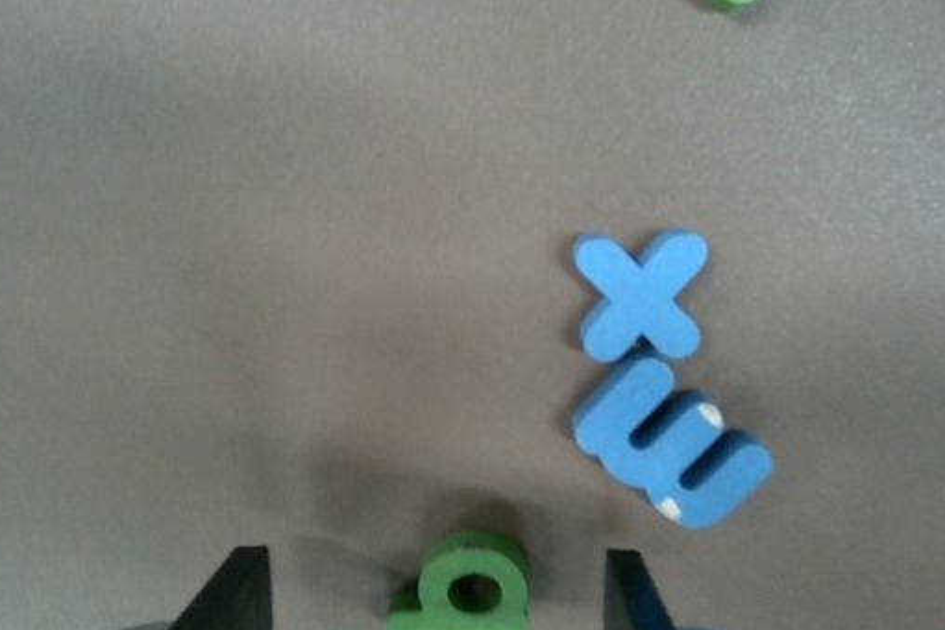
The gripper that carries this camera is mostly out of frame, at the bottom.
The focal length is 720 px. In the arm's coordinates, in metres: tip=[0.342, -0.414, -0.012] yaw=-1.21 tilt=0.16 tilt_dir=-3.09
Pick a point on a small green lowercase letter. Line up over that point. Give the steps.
Small green lowercase letter: pixel (465, 592)
Going straight down, the gripper lands at: (436, 601)
Gap right in the picture: about 0.007 m
Gap up in the picture: about 0.004 m
Picture right, in the arm's axes = (cos(yaw), sin(yaw)) = (cos(-1.21), sin(-1.21)) = (0.353, -0.936)
Picture up, in the arm's axes = (-sin(yaw), cos(yaw)) = (0.936, 0.353)
Move = gap right * picture right + gap up * picture up = 0.007 * (0.353, -0.936) + 0.004 * (0.936, 0.353) = (0.006, -0.005) m
Goal = tip + move = (0.342, -0.414) + (0.006, -0.005) = (0.348, -0.419) m
Distance to move = sqrt(0.006^2 + (-0.005)^2) = 0.008 m
Lined up before the move (within 0.02 m)? 0.008 < 0.02, so yes
